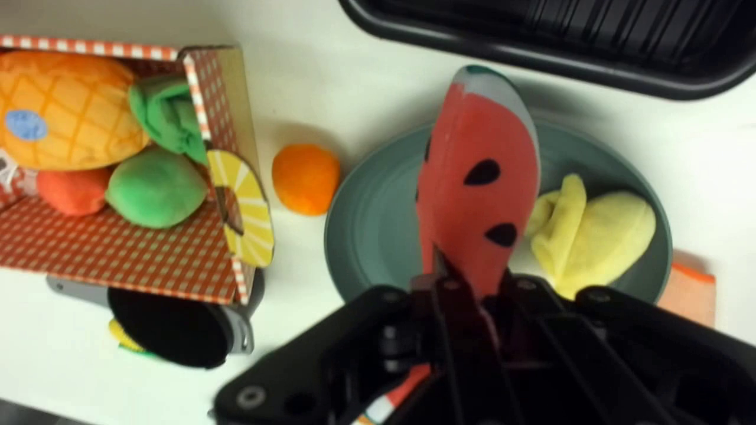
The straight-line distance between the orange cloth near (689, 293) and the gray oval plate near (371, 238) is 9.8 in.
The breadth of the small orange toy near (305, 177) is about 1.9 in.
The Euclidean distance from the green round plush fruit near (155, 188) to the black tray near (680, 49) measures 14.1 in.
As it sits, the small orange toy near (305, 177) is 1.8 in tall.
